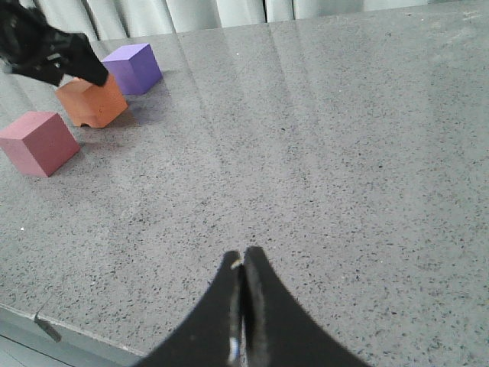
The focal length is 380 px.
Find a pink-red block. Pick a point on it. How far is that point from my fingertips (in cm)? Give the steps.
Where the fingertips would meet: pixel (251, 277), depth ~ 11.7 cm
Pink-red block: pixel (38, 141), depth ~ 45.1 cm
Forward = object depth - fingertip depth = 45.1 - 11.7 = 33.4 cm
Right of the fingertips ~ -24.5 cm
Down from the fingertips ~ -7.1 cm
Straight-line distance = sqrt(forward**2 + right**2 + down**2) = sqrt(33.4**2 + (-24.5)**2 + (-7.1)**2) = 42.0 cm
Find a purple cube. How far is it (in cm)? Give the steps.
Position in the image: (133, 65)
Opposite edges: (121, 47), (149, 89)
Apparent size = sqrt((149 - 121)**2 + (89 - 47)**2) = 50 px
Physical size ~ 7.7 cm
Distance = focal length * physical size / apparent size = 380 * 7.7 / 50 = 58.5 cm
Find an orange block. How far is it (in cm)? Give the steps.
Position in the image: (90, 105)
Opposite edges: (69, 115), (117, 85)
Apparent size = sqrt((117 - 69)**2 + (115 - 85)**2) = 57 px
Physical size ~ 8.0 cm
Distance = focal length * physical size / apparent size = 380 * 8.0 / 57 = 53.3 cm
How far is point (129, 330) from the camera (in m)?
0.274
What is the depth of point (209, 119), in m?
0.489
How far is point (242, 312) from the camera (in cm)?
9.2
